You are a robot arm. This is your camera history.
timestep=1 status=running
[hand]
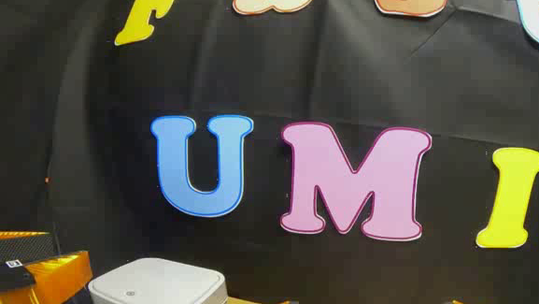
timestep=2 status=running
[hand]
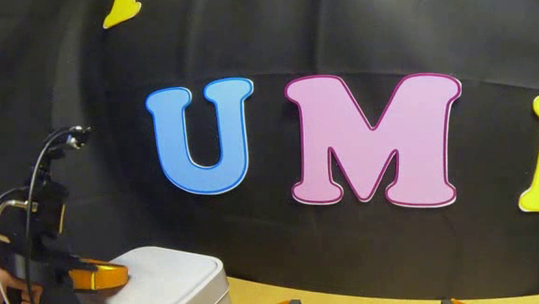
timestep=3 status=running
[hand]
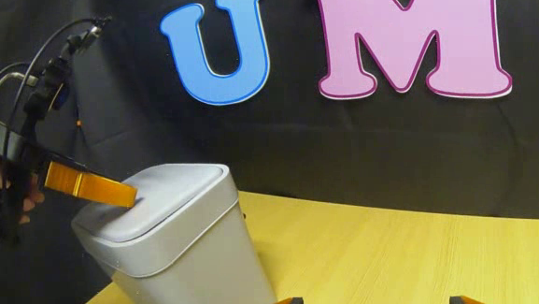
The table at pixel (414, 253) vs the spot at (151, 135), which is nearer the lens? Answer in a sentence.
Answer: The nearer to the camera, of the table at pixel (414, 253) and the spot at (151, 135), is the table at pixel (414, 253).
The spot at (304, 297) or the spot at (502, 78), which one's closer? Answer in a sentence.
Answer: The spot at (502, 78) and the spot at (304, 297) differ in depth, and the closer of them is the spot at (502, 78).
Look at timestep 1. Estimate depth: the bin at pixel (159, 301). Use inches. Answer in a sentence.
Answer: The estimated depth of the bin at pixel (159, 301) from the camera is 15.6 inches.
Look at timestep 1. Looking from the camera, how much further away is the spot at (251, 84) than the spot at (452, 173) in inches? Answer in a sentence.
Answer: Behind the spot at (452, 173), at a greater camera distance, sits the spot at (251, 84), by 6.1 inches.
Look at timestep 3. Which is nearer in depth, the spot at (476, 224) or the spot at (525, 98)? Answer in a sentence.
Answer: In the depth comparison of the spot at (476, 224) and the spot at (525, 98), the closer one is the spot at (525, 98).
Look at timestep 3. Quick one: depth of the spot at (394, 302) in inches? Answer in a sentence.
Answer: Seen from the camera, the spot at (394, 302) lies at a depth of 17.3 inches.
